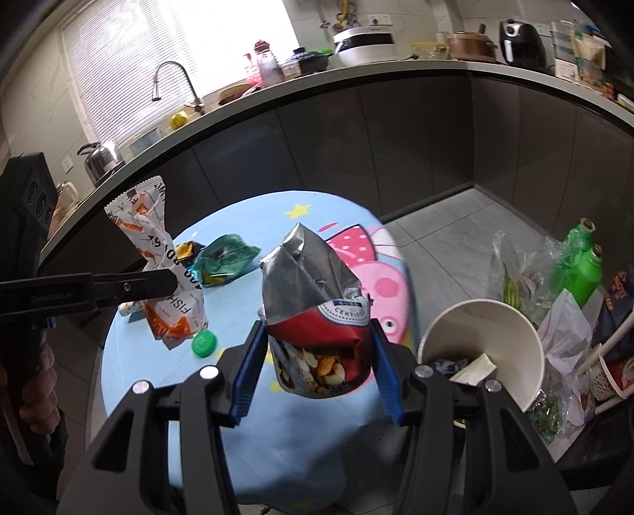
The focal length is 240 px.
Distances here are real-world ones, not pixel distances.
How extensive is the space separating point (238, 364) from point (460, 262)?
1.074 meters

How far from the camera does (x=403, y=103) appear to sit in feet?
2.800

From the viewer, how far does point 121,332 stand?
341mm

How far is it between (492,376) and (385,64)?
3.605 feet

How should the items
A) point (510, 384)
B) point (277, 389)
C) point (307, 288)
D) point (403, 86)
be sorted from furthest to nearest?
point (403, 86), point (510, 384), point (277, 389), point (307, 288)

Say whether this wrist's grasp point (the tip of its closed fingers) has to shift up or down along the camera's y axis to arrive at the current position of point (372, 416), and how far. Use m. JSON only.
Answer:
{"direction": "down", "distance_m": 0.098}

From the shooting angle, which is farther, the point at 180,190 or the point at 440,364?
the point at 180,190

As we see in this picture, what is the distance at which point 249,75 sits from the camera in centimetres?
99.5

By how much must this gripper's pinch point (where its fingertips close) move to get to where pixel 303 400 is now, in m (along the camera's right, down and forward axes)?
(-0.015, 0.090, 0.071)

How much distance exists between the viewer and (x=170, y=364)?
0.268 m

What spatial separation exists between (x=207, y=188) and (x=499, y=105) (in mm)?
1404

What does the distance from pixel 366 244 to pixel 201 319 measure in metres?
0.234

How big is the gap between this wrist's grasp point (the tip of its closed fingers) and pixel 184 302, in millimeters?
95

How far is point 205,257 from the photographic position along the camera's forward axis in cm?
33.8

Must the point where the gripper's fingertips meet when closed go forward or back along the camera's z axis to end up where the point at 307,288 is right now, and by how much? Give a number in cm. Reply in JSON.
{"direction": "back", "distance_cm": 2.4}

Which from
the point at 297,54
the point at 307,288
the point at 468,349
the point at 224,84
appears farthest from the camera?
the point at 224,84

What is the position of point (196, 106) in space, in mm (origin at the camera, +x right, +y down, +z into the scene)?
(-635, -821, 963)

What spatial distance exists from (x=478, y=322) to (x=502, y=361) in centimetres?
10.2

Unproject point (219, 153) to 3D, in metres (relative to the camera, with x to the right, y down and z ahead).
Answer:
(-0.367, -0.410, 0.793)

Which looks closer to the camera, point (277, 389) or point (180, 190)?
point (277, 389)

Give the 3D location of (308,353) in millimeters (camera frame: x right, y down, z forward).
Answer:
(-4, 39, 101)

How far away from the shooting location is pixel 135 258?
0.911 metres

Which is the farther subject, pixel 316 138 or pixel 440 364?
pixel 316 138

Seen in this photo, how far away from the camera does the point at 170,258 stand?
0.486ft

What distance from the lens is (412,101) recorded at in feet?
2.797

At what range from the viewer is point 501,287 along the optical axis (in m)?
0.751

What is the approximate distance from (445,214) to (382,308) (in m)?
1.152
